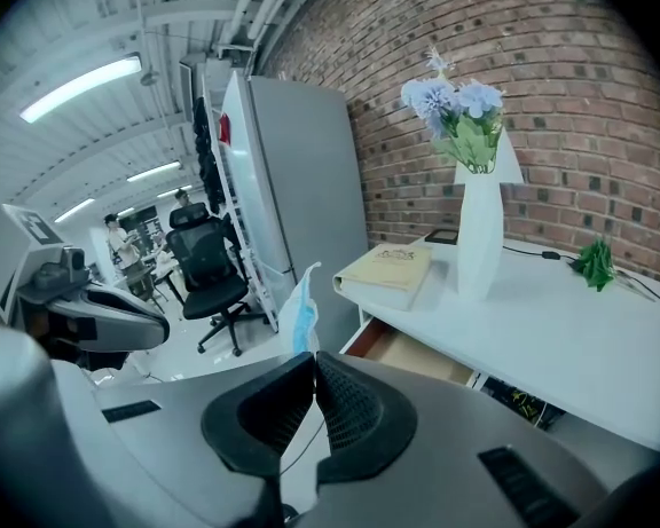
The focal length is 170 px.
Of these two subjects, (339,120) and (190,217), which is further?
(190,217)

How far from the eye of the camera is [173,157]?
258.3cm

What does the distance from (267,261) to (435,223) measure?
0.821 meters

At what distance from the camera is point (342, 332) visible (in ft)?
3.386

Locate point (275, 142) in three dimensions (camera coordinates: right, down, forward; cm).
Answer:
(-20.4, -46.9, 56.7)

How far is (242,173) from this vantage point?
26.80 inches

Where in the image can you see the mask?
(296,307)

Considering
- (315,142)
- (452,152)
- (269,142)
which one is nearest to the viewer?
(452,152)

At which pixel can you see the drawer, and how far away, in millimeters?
(419, 357), 409 millimeters

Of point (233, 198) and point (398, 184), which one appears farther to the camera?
point (233, 198)

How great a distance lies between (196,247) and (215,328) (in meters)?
0.723

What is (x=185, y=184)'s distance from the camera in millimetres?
3831

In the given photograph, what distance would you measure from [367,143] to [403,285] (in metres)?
0.864

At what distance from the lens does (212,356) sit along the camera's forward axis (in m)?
1.131

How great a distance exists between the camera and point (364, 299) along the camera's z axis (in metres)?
0.337

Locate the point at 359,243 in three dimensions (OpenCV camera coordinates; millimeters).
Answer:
(163, -115, 956)

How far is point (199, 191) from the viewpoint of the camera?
14.217ft

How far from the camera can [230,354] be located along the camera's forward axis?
3.765ft

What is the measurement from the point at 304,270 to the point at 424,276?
0.527 meters
